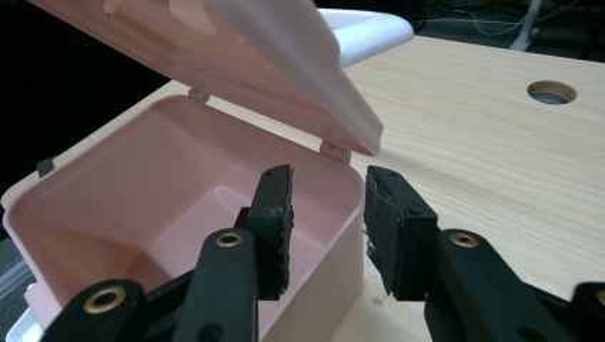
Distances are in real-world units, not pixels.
distance from pixel (x=154, y=237) to pixel (x=87, y=150) is roughly 11.9 cm
From the lens, pixel (x=415, y=64) is about 46.4 cm away.
Comparing pixel (x=451, y=116) with pixel (x=371, y=304), the object at greater depth is pixel (x=451, y=116).
Straight-line distance, pixel (x=582, y=214) to pixel (x=415, y=64): 28.7 cm.
